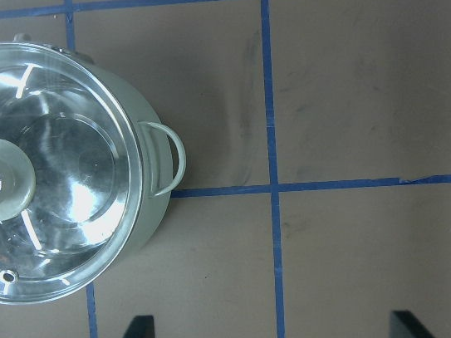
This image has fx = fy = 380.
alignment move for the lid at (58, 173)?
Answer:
left by 214 mm, up by 41 mm
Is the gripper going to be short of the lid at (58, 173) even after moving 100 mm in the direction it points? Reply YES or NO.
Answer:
YES
